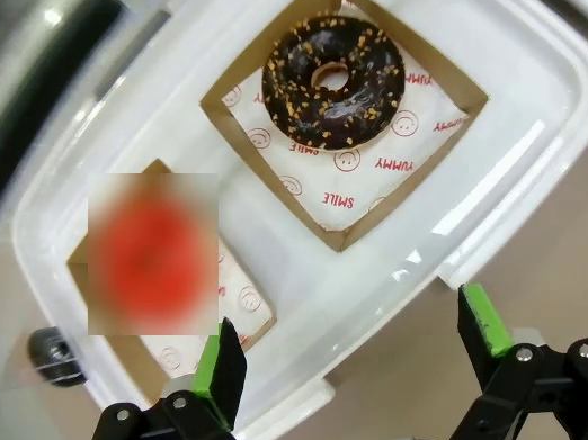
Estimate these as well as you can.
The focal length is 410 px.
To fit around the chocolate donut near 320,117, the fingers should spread 3.6 inches.
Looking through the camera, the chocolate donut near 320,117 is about 9.9 inches away.
